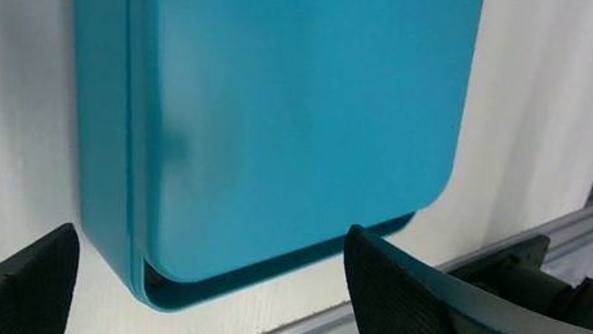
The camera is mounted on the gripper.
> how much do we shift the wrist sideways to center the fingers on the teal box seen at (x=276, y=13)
Right by 2.3 centimetres
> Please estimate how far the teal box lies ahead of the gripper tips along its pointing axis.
7.3 centimetres
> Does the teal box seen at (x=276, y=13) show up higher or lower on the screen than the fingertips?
Higher
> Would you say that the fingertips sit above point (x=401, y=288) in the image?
Yes
